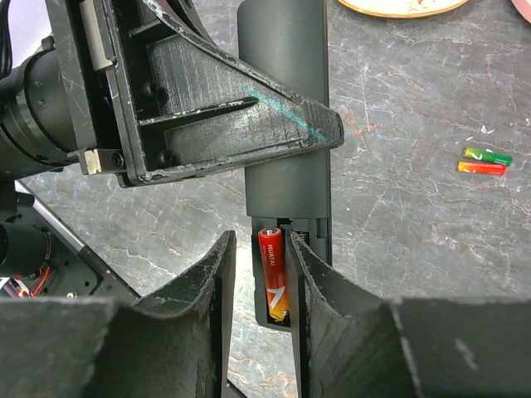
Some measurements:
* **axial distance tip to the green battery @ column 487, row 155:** 15.7 centimetres.
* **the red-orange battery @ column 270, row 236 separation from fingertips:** 1.2 centimetres.
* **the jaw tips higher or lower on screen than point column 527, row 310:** Higher.
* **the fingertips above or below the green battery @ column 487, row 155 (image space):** Below.
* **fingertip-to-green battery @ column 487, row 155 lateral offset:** 23.0 centimetres right.
